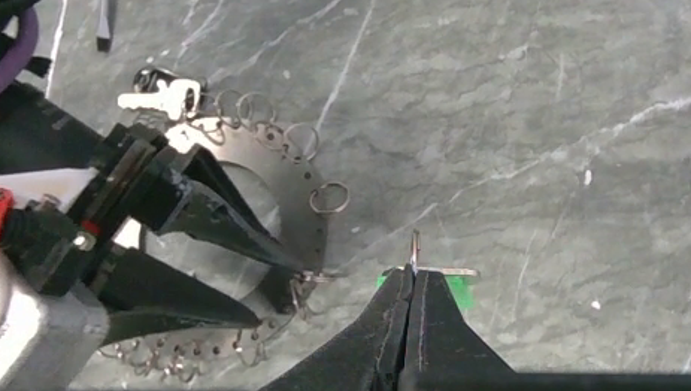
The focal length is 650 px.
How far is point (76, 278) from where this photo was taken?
0.19 metres

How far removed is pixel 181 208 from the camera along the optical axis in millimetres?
255

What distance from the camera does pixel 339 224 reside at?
367 mm

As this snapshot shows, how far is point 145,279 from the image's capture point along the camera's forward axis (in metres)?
0.29

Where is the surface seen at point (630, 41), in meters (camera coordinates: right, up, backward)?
(0.161, 0.087, -0.346)

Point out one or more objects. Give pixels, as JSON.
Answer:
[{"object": "green tag", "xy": [457, 281]}]

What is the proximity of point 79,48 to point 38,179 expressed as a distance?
0.787ft

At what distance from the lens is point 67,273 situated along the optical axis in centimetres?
18.7

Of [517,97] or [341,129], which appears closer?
[517,97]

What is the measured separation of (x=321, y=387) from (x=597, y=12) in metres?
0.34

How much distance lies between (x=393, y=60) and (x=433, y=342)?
0.31 m

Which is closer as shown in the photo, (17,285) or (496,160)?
(17,285)

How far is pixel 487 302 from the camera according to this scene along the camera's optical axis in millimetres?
332

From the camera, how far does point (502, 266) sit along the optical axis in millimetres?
334

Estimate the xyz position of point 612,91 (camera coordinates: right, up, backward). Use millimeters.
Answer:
(148, 58, -342)

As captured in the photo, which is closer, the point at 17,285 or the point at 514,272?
the point at 17,285

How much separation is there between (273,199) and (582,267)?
17.7cm

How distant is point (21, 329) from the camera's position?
178mm
